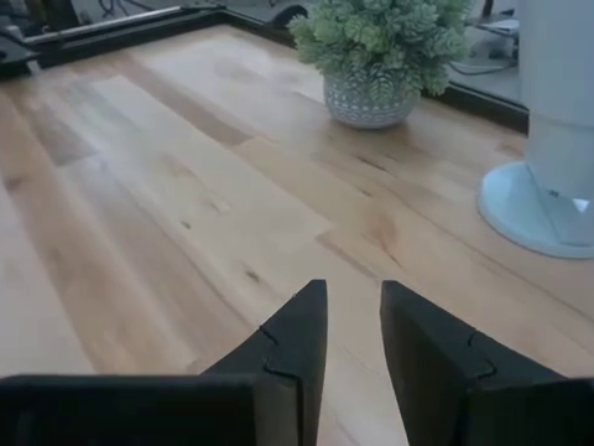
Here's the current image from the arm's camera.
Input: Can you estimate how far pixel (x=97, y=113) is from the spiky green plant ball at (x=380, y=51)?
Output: 32.9 centimeters
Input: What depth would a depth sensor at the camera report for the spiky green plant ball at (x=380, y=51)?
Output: 31.4 centimeters
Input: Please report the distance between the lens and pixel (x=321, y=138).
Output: 39.5 centimeters
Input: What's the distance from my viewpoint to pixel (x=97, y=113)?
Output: 46.6 centimeters
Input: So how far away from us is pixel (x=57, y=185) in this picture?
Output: 35.9 centimeters
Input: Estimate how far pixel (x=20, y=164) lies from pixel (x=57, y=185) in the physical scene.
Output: 6.4 centimeters
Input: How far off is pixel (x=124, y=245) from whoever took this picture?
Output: 29.4 centimeters
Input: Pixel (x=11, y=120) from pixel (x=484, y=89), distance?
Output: 51.9 centimeters
